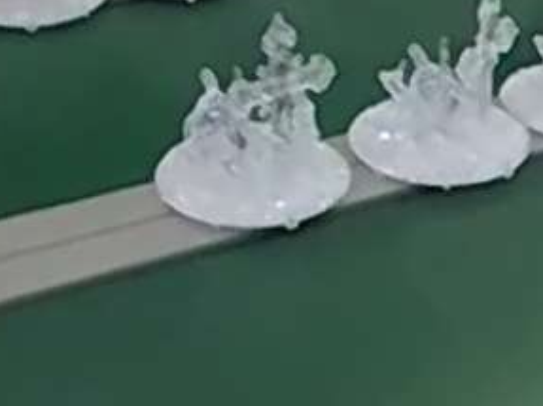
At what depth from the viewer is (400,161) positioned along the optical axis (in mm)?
874

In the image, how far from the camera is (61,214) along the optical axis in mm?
819

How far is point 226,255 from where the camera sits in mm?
817

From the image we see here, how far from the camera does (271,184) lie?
835mm

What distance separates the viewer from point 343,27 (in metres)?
1.225

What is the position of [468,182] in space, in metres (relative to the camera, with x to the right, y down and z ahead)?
(0.138, -0.014, 0.869)

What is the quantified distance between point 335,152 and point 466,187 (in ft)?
0.316

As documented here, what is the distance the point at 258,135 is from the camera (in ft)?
2.700

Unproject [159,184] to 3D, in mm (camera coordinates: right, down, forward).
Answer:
(-75, -13, 854)

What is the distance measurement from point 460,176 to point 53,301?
0.288 meters

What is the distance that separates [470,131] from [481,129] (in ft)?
0.040

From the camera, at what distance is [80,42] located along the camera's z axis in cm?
111.0

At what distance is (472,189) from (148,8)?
1.294 ft

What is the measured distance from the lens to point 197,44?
3.669ft

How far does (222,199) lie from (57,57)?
1.063 feet

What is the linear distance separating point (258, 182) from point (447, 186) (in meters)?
0.134

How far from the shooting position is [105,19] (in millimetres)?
1117

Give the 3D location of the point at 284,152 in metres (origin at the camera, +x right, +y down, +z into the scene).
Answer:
(0.009, -0.034, 0.829)
